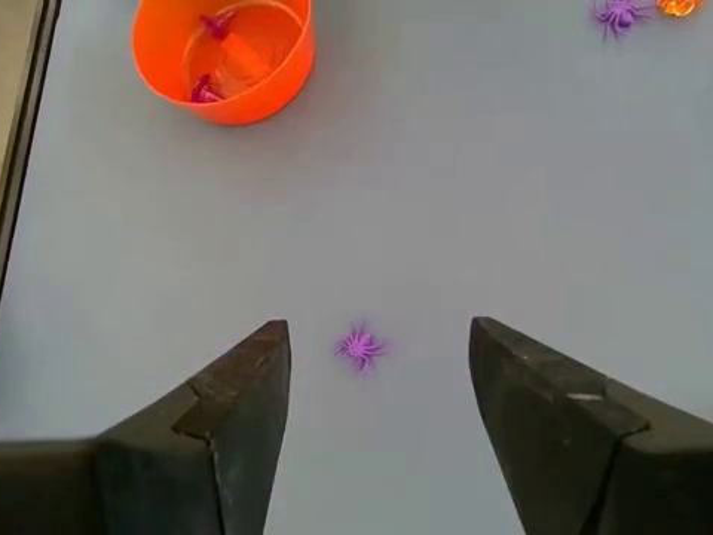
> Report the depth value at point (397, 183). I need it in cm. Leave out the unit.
29.0
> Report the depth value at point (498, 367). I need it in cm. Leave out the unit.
9.1
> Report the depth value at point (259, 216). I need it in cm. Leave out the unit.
30.3
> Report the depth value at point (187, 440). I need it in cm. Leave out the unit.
5.7
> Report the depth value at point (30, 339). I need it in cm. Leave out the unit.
31.7
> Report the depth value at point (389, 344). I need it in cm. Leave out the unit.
27.2
